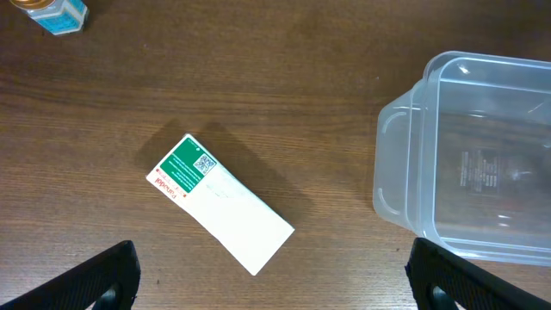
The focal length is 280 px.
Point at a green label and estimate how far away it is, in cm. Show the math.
Pixel: (188, 164)
Endpoints: (174, 179), (202, 149)
Size in the image = √((202 - 174)² + (179 - 149)²) = 41 px
Actual size ≈ 3.3 cm
Depth = focal length × actual size / size in the image = 280 × 3.3 / 41 = 22.5 cm
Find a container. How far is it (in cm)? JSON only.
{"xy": [461, 184], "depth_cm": 27.8}
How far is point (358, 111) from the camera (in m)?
0.277
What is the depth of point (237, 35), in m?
0.274
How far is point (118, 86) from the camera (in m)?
0.259
